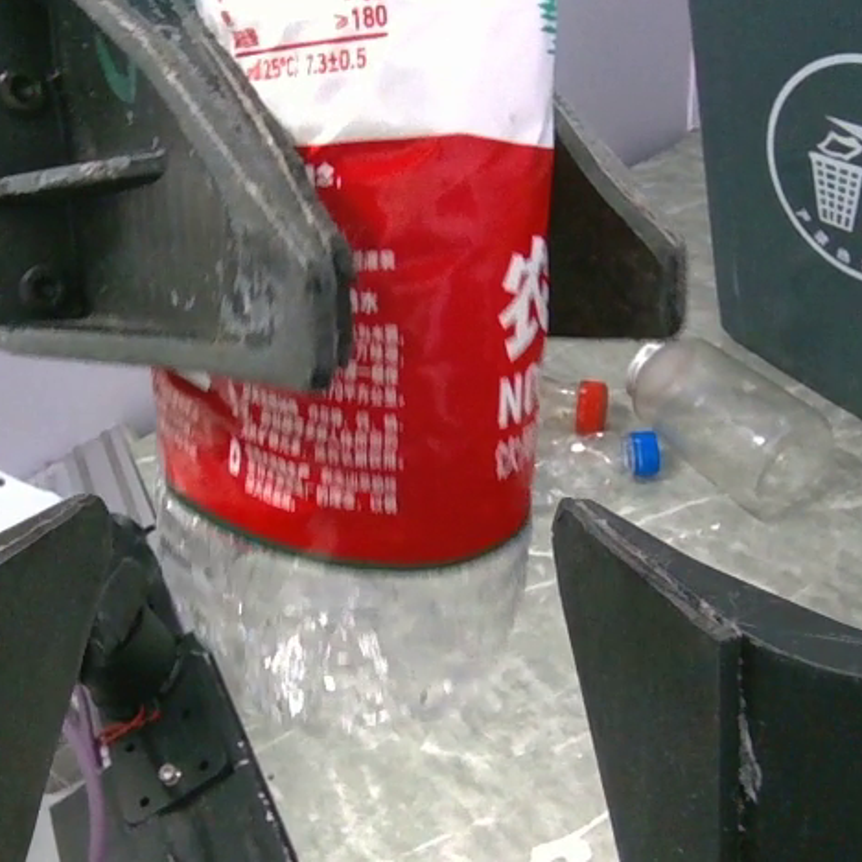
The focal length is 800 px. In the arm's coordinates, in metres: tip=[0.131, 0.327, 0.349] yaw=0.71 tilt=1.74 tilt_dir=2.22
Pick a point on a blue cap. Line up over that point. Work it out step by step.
Blue cap: pixel (643, 452)
Spot straight below the gripper: (331, 516)
Error right in the image ≈ 0.111 m
Error up in the image ≈ 0.299 m
Image right, in the arm's axes = (cos(yaw), sin(yaw)) = (cos(0.71), sin(0.71)) = (0.758, 0.652)
Image up, in the arm's axes = (-sin(yaw), cos(yaw)) = (-0.652, 0.758)
Move = error right × image right + error up × image up = 0.111 × (0.758, 0.652) + 0.299 × (-0.652, 0.758) = (-0.111, 0.299) m
Goal = tip + move = (0.131, 0.327) + (-0.111, 0.299) = (0.020, 0.626) m
Length of the move = √((-0.111)² + 0.299²) = 0.319 m
Lined up before moving (within 0.02 m)? 0.319 ≥ 0.02, so no
